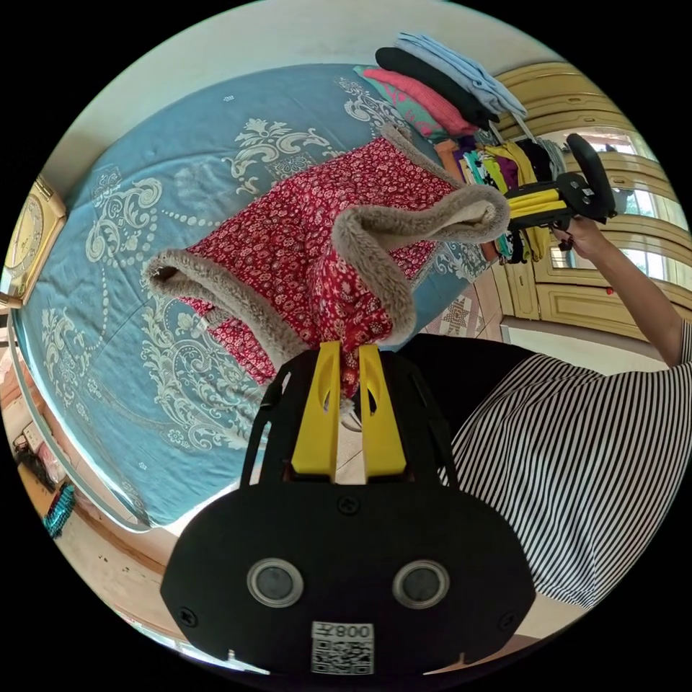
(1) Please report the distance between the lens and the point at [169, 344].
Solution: Depth: 0.340m.
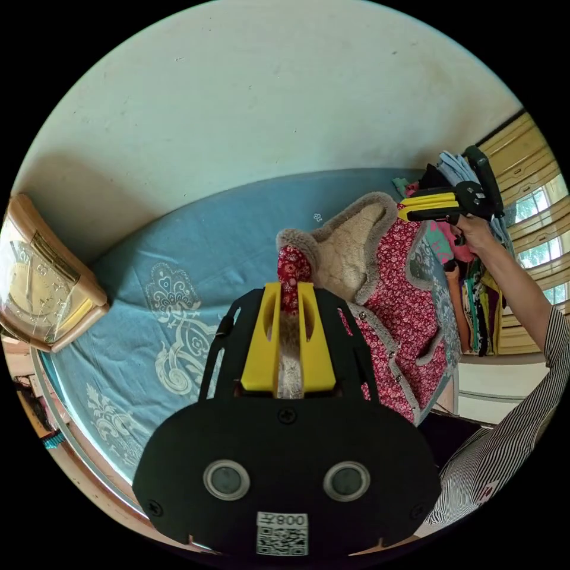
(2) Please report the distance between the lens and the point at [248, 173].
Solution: Depth: 0.353m.
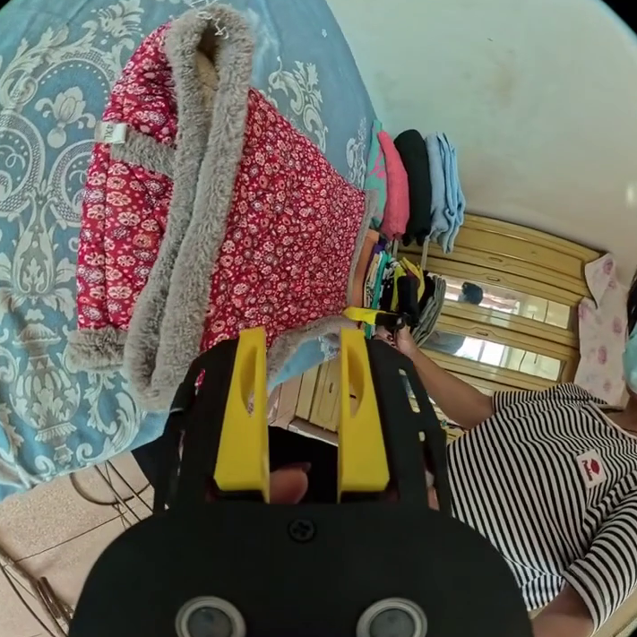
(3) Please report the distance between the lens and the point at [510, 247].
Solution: Depth: 1.652m.
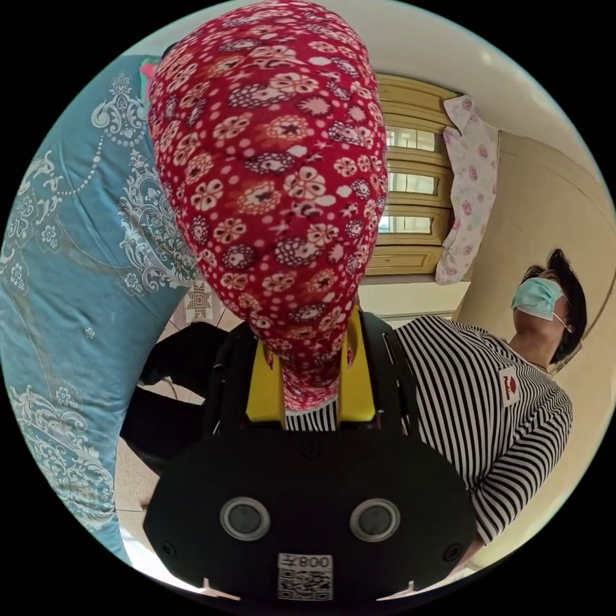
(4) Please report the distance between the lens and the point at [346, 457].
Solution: Depth: 0.045m.
